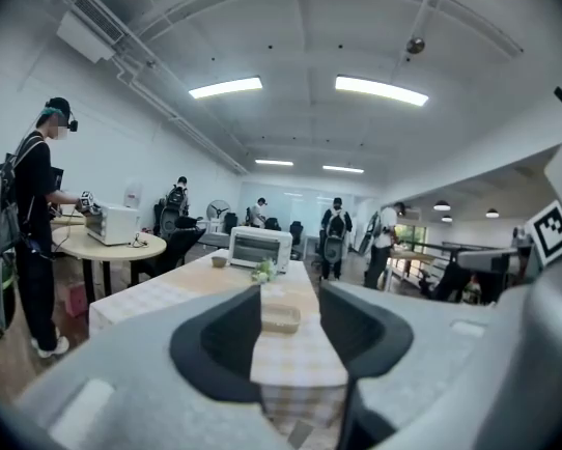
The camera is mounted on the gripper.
Is the spot at 247,247 less than 1.8 feet away from where the picture was taken? Answer yes or no.
Answer:
no
Distance to the spot at 213,208 exceeds distance to the spot at 365,87 by how much (feet)?
Answer:
~11.4 feet
Which is nearest the camera out of the spot at 195,168 and the spot at 360,189?
Answer:
the spot at 195,168
Which one is closer to the lens, the spot at 365,218 or the spot at 365,241, in this image?
Answer:
the spot at 365,241
Estimate the distance that separates the spot at 195,168 and the spot at 365,241. Use feet.
Answer:
~14.8 feet
